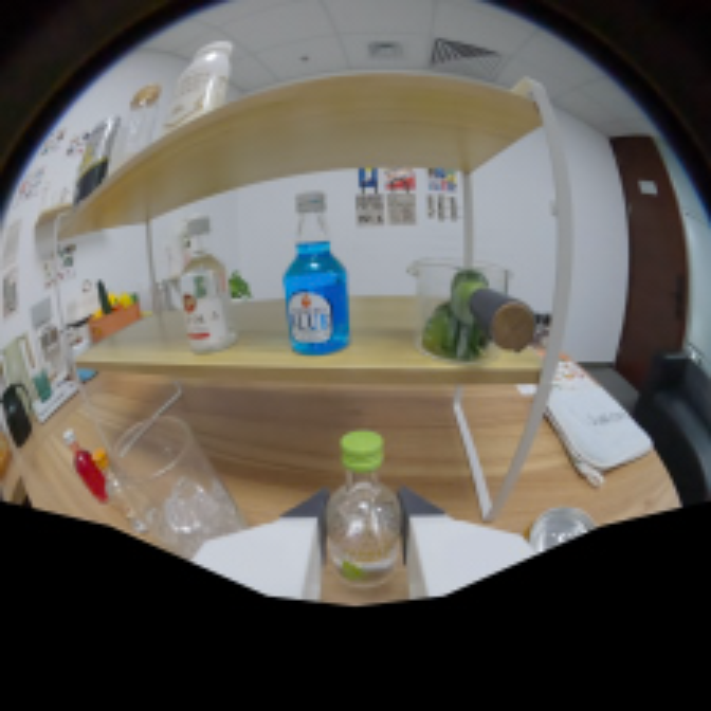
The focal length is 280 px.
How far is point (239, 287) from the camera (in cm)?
136.6
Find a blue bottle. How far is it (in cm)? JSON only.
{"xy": [315, 284], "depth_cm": 15.2}
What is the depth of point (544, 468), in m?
0.25
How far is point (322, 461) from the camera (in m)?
0.30
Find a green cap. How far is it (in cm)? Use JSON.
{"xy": [360, 452], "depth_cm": 9.8}
